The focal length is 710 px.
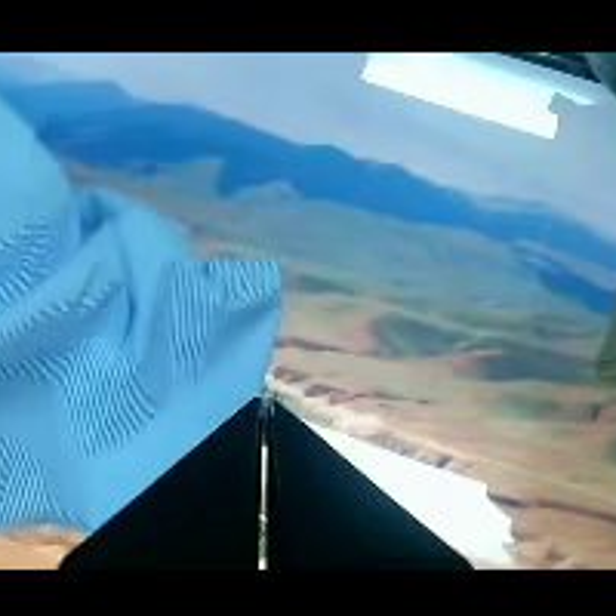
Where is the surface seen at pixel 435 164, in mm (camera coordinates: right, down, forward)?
(115, -130, 660)

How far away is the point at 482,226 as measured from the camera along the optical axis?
66.8 cm

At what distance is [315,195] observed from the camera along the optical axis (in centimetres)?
65.7

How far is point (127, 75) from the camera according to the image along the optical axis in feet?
2.165

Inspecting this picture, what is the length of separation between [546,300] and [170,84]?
39.9 cm

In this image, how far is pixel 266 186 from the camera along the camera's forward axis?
2.149 ft

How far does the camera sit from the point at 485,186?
0.665 m

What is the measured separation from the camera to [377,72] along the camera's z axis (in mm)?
700

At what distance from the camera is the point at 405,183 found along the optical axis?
0.667 meters

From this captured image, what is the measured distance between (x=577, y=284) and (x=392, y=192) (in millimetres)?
189

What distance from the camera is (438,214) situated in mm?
666

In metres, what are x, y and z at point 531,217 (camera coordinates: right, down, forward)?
(0.205, -0.083, 0.675)

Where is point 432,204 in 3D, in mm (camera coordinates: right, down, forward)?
(114, -95, 666)

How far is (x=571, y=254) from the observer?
0.673m

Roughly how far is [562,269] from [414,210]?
0.146m
